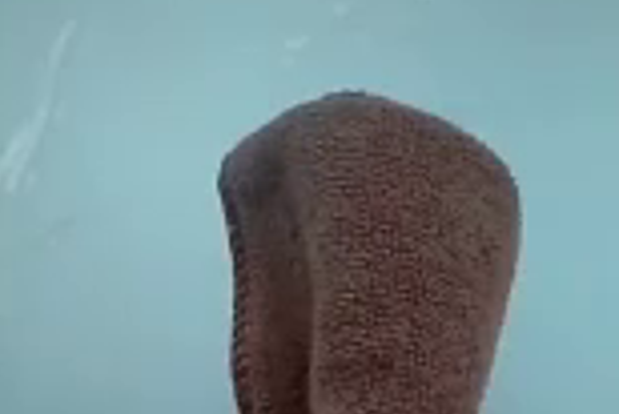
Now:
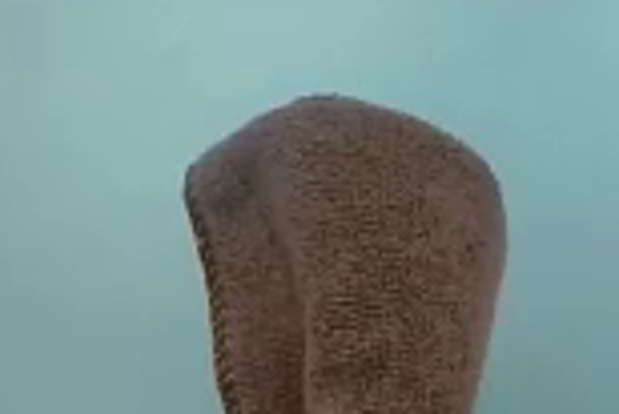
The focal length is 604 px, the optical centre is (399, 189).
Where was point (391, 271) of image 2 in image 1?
moved
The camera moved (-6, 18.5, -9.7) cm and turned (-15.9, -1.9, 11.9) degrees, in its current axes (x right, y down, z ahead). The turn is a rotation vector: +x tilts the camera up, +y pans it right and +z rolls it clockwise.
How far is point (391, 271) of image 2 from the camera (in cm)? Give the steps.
In image 1: it moved, so can't triangulate
Estimated depth ≈ 10.0 cm
